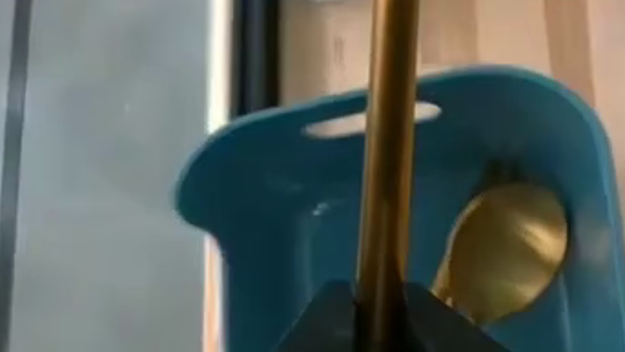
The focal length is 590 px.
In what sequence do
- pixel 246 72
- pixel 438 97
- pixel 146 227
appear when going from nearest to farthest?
1. pixel 438 97
2. pixel 246 72
3. pixel 146 227

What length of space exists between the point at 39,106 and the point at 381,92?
1741 millimetres

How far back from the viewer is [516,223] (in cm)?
20.3

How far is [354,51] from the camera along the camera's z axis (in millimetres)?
281

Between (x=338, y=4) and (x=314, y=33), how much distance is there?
0.058 ft

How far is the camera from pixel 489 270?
206 millimetres

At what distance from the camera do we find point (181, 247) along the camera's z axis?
1347 millimetres

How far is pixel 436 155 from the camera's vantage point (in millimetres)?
225

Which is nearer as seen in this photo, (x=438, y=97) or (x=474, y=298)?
(x=438, y=97)

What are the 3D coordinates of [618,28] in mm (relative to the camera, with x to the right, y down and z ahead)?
(121, -58, 233)

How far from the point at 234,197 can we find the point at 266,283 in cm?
4.1

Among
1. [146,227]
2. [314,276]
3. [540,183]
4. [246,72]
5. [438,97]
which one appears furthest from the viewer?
[146,227]

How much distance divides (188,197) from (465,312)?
10.8 cm

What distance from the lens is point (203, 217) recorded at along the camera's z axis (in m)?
0.220

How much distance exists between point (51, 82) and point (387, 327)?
1733mm

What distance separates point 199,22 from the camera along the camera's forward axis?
144.7 centimetres

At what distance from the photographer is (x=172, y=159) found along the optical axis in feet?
4.609

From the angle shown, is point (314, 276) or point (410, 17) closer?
point (410, 17)

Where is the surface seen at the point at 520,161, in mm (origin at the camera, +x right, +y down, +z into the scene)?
(74, -5, 209)

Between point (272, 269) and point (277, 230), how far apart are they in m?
0.018

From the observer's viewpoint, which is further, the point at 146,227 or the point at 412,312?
the point at 146,227

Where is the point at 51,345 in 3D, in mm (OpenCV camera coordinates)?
(-655, 426, 1469)

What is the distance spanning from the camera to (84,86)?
1.581 m
